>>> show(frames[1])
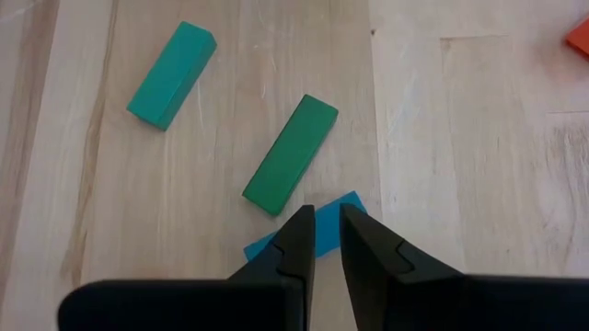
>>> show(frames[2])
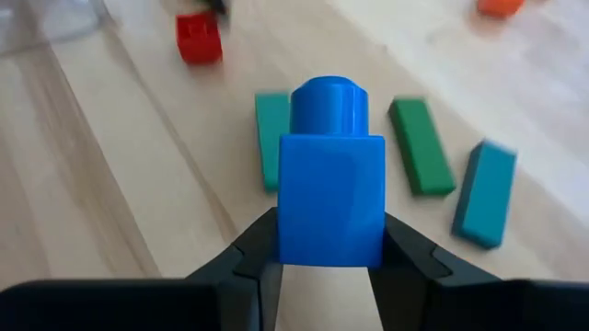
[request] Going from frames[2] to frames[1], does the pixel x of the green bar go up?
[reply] no
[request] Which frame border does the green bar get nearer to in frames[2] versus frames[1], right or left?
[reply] right
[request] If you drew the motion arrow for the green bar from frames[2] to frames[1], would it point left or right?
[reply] left
